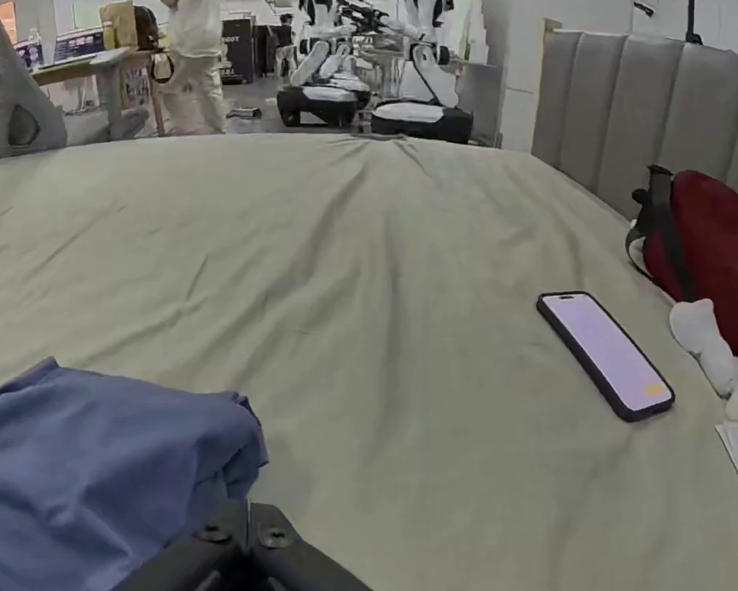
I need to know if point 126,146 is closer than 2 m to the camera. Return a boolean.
true

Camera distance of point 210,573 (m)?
0.067 m

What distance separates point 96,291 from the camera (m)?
0.336 m

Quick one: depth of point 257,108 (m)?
3.980 m

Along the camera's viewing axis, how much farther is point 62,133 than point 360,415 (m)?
0.676 m

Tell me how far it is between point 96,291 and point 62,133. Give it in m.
1.006 m

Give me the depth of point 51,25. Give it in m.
4.219 m

